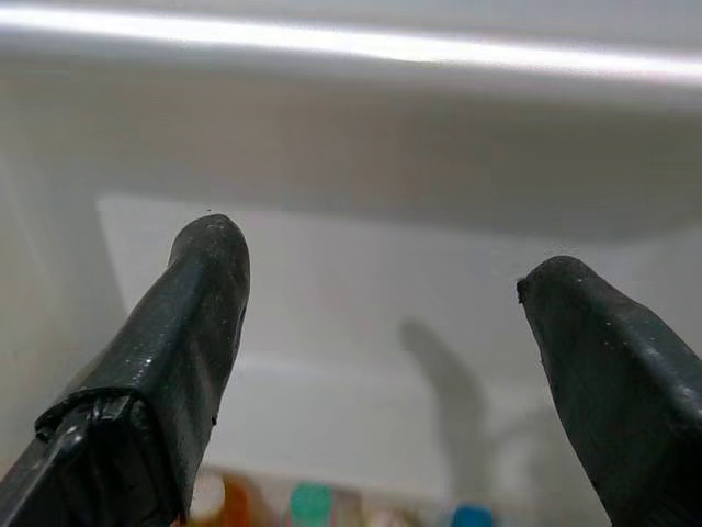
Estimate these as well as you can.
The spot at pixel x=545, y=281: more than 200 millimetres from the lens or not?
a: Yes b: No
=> b
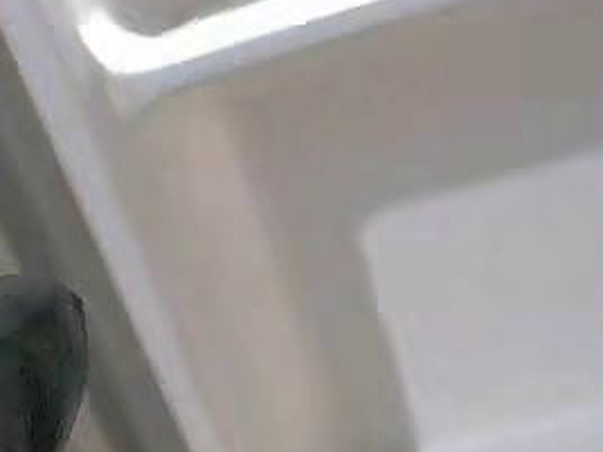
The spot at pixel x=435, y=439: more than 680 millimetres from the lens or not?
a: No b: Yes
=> a
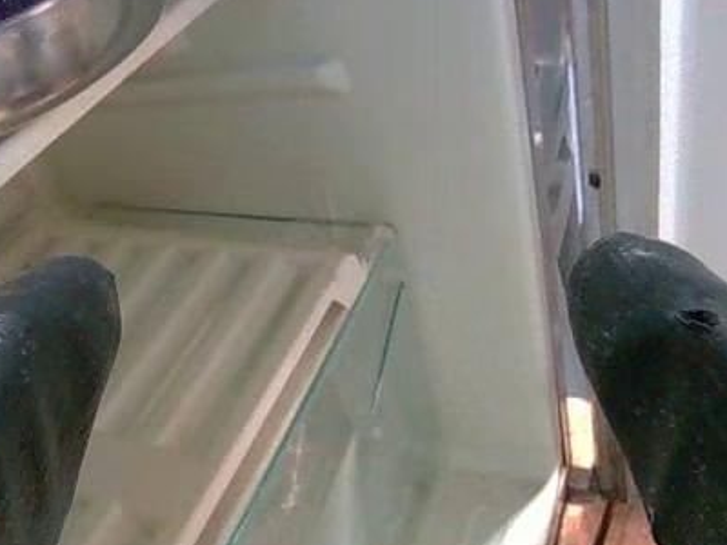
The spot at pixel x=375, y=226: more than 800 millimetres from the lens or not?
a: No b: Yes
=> a
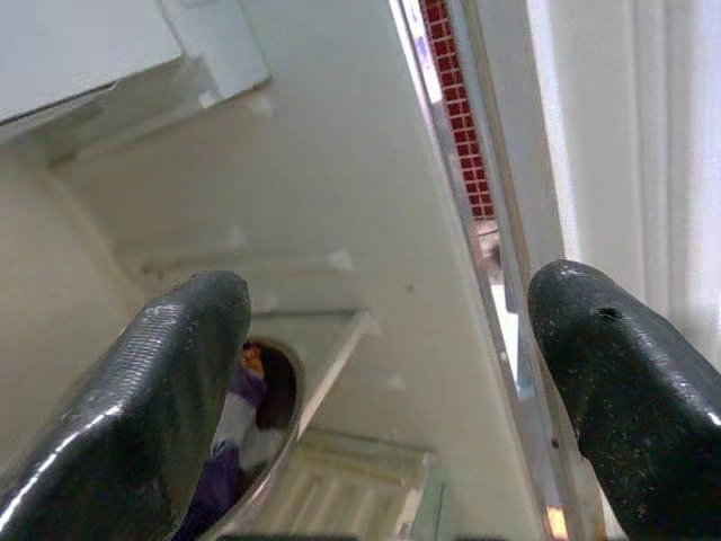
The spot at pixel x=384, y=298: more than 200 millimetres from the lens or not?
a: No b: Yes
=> b
